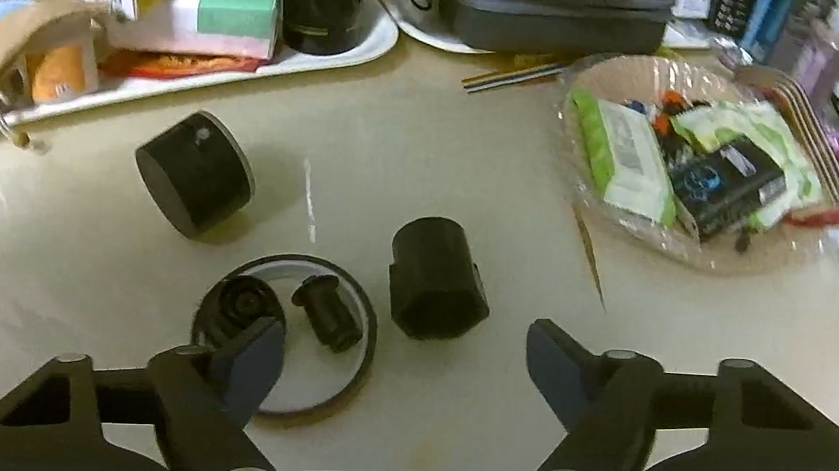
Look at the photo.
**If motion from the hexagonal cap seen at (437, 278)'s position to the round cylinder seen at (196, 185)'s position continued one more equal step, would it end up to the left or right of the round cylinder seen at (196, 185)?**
left

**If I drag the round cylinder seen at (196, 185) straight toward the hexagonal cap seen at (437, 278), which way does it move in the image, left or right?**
right

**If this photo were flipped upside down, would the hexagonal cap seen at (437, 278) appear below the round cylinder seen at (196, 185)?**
no

